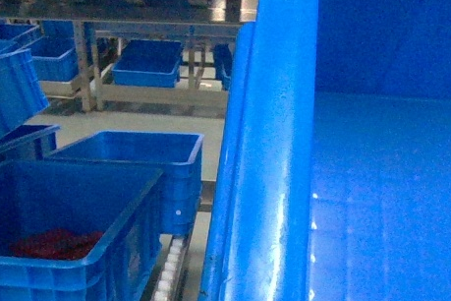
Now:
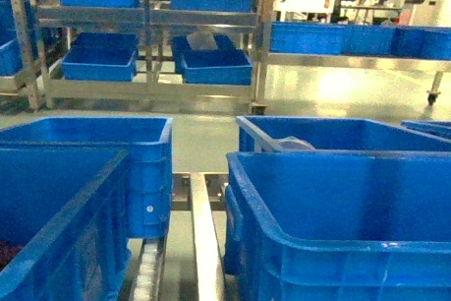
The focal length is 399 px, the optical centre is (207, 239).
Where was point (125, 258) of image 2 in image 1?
[157, 248]
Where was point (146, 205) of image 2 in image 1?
[176, 209]
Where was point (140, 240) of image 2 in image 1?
[169, 236]
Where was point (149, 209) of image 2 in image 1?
[178, 212]
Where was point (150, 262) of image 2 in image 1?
[176, 253]
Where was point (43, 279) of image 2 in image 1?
[109, 257]
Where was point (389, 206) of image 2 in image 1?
hidden
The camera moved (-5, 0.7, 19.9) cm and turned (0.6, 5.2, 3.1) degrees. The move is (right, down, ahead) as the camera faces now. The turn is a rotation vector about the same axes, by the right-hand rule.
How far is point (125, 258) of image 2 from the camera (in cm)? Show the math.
Same point in image 1: (157, 248)
Lens distortion: small
Corrected for the turn = (157, 248) rotated by (-0.6, -5.2, -3.1) degrees = (120, 256)
Parallax in x = 120 - 125 = -5 px, too small to triangulate
Estimated depth ≈ 58.0 cm
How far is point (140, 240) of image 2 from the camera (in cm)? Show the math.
Same point in image 1: (169, 236)
Lens distortion: small
Corrected for the turn = (169, 236) rotated by (-0.6, -5.2, -3.1) degrees = (132, 243)
Parallax in x = 132 - 140 = -8 px, too small to triangulate
Estimated depth ≈ 73.7 cm
